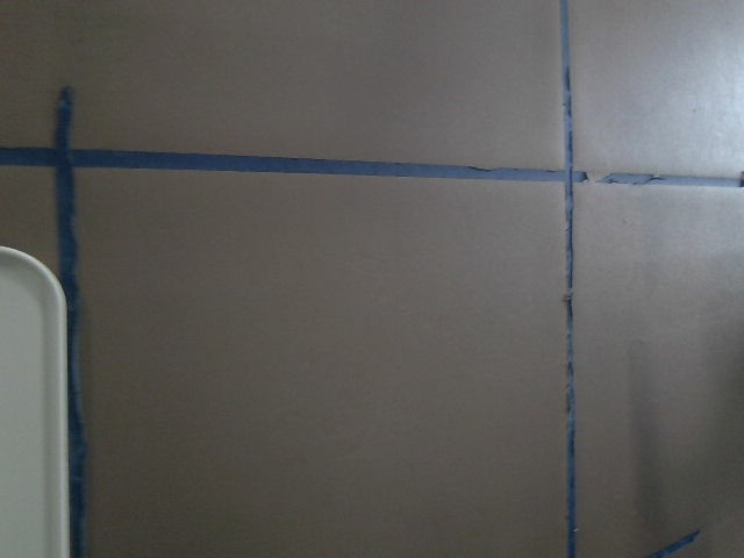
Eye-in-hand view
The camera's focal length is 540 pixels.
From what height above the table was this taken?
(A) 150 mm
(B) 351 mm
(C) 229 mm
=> B
